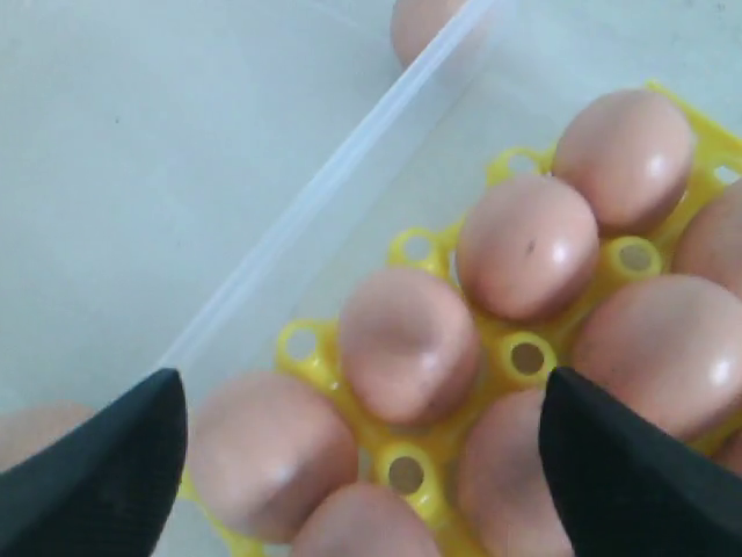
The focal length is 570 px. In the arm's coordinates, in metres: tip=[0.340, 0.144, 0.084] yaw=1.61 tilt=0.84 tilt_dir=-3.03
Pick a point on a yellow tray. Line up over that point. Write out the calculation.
Yellow tray: at (410, 461)
Where the gripper would land: (376, 442)
Gap right in the image ~ 0.010 m
Gap up in the image ~ -0.005 m
Image right, in the arm's axes = (cos(yaw), sin(yaw)) = (cos(1.61), sin(1.61)) = (-0.039, 0.999)
Image up, in the arm's axes = (-sin(yaw), cos(yaw)) = (-0.999, -0.039)
Move = gap right * image right + gap up * image up = 0.010 * (-0.039, 0.999) + (-0.005) * (-0.999, -0.039) = (0.005, 0.010) m
New position = tip + move = (0.340, 0.144) + (0.005, 0.010) = (0.345, 0.154) m
Distance to move = sqrt(0.005**2 + 0.010**2) = 0.011 m
Lined up already (within 0.02 m)? 0.011 < 0.02, so yes
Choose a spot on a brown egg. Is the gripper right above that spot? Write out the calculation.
Brown egg: at (271, 447)
Where the gripper would land: (376, 442)
Gap right in the image ~ -0.026 m
Gap up in the image ~ -0.003 m
Image right, in the arm's axes = (cos(yaw), sin(yaw)) = (cos(1.61), sin(1.61)) = (-0.039, 0.999)
Image up, in the arm's axes = (-sin(yaw), cos(yaw)) = (-0.999, -0.039)
Move = gap right * image right + gap up * image up = -0.026 * (-0.039, 0.999) + (-0.003) * (-0.999, -0.039) = (0.004, -0.026) m
New position = tip + move = (0.340, 0.144) + (0.004, -0.026) = (0.344, 0.118) m
Distance to move = sqrt(0.004**2 + (-0.026)**2) = 0.026 m
Lined up (within 0.02 m)? 0.026 >= 0.02, so no
